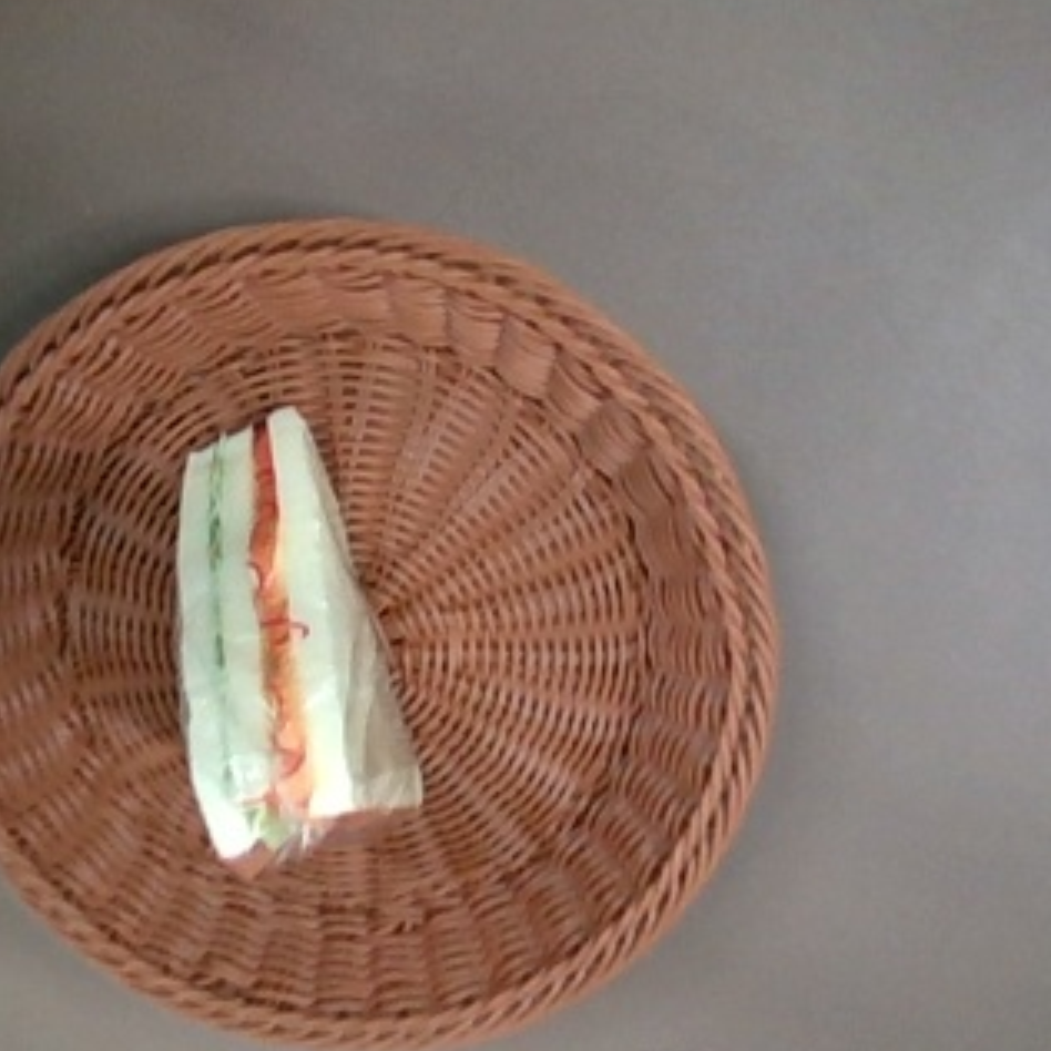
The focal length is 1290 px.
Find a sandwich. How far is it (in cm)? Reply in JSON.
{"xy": [281, 656], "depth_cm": 39.0}
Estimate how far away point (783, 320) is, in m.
0.440
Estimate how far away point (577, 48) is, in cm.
42.1
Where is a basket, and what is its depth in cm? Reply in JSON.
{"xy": [583, 510], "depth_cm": 45.3}
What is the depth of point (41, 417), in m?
0.424
